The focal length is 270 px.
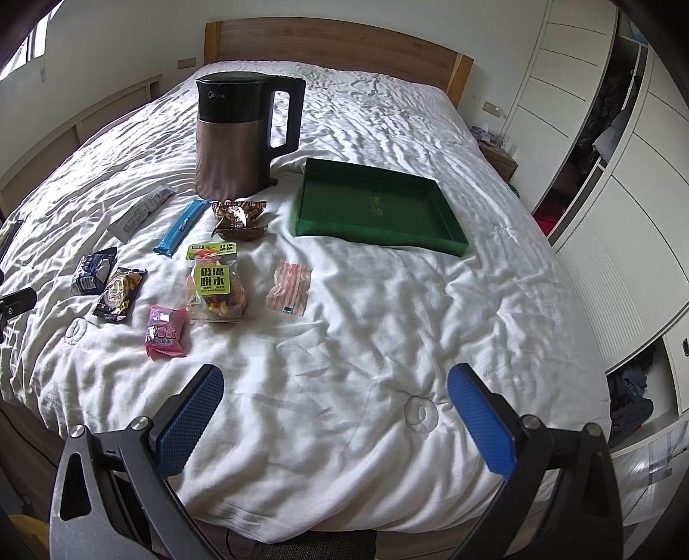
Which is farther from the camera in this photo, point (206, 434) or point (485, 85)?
point (485, 85)

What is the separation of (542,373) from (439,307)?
0.706ft

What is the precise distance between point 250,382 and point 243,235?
0.22 m

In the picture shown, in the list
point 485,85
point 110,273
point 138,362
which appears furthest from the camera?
point 485,85

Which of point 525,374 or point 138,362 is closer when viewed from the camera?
point 138,362

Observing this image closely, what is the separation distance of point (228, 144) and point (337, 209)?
0.749 ft

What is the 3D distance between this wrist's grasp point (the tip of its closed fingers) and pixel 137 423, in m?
0.10

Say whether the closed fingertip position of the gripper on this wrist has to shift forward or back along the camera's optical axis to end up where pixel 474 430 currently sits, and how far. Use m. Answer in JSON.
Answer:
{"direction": "back", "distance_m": 0.049}

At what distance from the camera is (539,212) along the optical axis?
52.41 inches

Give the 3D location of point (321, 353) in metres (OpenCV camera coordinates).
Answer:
(-0.015, 0.070, 0.285)

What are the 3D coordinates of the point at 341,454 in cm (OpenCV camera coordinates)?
(0.6, 15.9, 21.9)

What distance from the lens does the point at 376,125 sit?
0.80 m

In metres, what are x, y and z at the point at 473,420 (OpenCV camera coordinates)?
(0.053, 0.050, 0.083)

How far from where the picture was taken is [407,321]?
0.34 meters

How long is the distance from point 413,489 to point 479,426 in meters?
0.20

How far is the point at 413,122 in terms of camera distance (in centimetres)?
98.7

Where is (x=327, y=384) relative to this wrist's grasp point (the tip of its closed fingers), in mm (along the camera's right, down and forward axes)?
(-9, 63, 134)

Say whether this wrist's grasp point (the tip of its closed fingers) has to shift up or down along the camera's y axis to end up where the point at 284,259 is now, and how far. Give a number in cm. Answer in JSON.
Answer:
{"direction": "up", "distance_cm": 7.7}

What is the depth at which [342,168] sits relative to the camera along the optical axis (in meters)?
0.52

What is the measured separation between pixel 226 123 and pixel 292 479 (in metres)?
0.48

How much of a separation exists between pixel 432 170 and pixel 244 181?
493 mm

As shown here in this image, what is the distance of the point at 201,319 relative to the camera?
28.1cm

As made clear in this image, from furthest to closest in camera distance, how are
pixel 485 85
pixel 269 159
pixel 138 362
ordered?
pixel 485 85, pixel 269 159, pixel 138 362

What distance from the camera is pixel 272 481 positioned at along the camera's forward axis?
196mm

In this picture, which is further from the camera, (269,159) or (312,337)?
(269,159)

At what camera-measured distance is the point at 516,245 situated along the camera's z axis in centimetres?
49.5

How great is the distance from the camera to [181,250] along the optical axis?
343 mm
